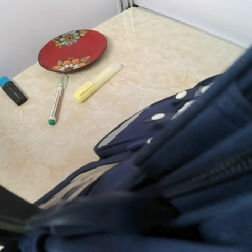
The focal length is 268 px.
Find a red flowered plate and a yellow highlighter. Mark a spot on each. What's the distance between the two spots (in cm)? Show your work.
Red flowered plate: at (72, 49), depth ≈ 60.7 cm
Yellow highlighter: at (96, 82), depth ≈ 50.3 cm
Gap across the image ≈ 11.1 cm
Depth gap = 60.7 - 50.3 = 10.4 cm
Total distance = sqrt(gap across the image^2 + depth gap^2) = sqrt(11.1^2 + 10.4^2) = 15.2 cm
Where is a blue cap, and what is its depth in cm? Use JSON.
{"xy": [3, 81], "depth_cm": 56.7}
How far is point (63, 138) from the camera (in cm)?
44.7
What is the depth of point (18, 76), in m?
0.592
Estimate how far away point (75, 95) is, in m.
0.489
